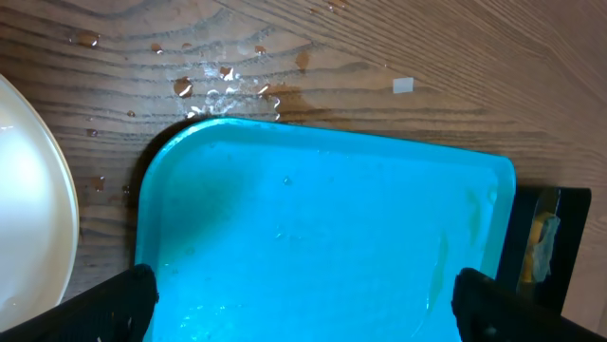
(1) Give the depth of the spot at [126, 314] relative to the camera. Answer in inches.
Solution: 3.2 inches
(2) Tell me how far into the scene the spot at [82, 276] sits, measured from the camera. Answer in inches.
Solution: 6.6 inches
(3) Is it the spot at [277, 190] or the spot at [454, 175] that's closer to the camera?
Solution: the spot at [277, 190]
